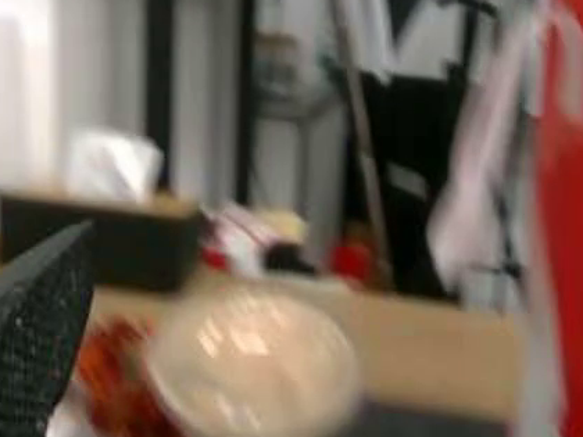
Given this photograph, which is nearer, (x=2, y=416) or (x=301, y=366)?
(x=2, y=416)

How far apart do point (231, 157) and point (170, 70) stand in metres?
0.499

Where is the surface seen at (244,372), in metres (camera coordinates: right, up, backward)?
(-0.037, -0.094, -0.550)

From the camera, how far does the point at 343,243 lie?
117.05 inches

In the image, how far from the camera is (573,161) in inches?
11.16

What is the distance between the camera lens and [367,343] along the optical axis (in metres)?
0.721

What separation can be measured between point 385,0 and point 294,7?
60.03 inches

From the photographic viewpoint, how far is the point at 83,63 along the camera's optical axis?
958mm

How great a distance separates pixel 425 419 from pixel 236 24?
973mm

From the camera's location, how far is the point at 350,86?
9.249 feet

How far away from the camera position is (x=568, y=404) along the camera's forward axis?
292mm

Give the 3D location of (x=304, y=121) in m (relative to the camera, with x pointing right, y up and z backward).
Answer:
(0.041, 0.215, -1.971)

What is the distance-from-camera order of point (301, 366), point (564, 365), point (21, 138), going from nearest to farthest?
point (564, 365)
point (301, 366)
point (21, 138)

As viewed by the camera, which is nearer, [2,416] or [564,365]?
[2,416]

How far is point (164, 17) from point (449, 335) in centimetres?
54.7

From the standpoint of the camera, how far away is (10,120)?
874 mm

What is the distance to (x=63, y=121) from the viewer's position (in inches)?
36.36

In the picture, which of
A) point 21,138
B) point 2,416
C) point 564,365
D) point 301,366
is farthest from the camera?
point 21,138

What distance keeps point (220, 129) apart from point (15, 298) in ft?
4.325

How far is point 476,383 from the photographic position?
0.651 m

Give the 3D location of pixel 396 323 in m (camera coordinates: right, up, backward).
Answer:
(0.122, -0.091, -0.770)

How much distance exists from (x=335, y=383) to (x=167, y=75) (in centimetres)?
62.2

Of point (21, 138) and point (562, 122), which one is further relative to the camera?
point (21, 138)
